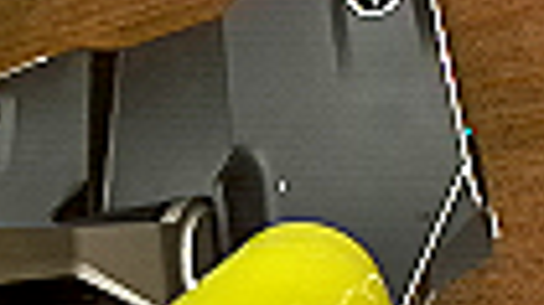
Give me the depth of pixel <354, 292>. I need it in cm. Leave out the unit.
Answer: 14
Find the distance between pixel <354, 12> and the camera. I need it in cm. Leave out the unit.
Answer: 48
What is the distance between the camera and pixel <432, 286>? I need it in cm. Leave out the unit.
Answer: 46
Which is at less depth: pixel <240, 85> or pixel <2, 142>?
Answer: pixel <240, 85>
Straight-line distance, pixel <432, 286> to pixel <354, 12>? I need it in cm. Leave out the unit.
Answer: 29
